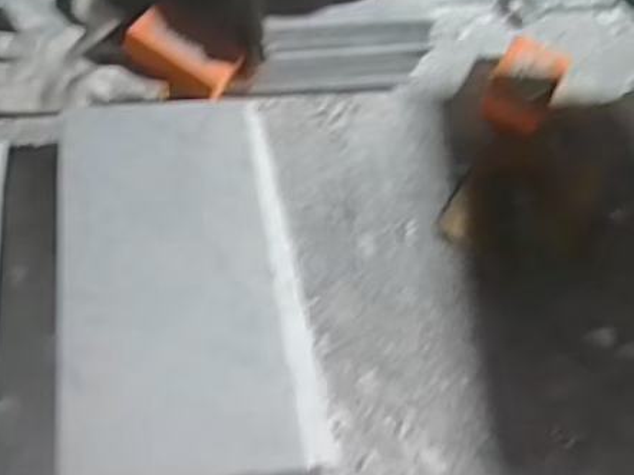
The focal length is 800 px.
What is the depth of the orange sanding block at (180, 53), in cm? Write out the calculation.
Endpoints: (126, 28), (226, 89)
True span ≈ 10.4 cm
Apparent span = √((226 − 126)² + (89 − 28)²) = 117 px
Distance from the camera = focal length × true span / apparent span = 800 × 10.4 / 117 = 71.1 cm
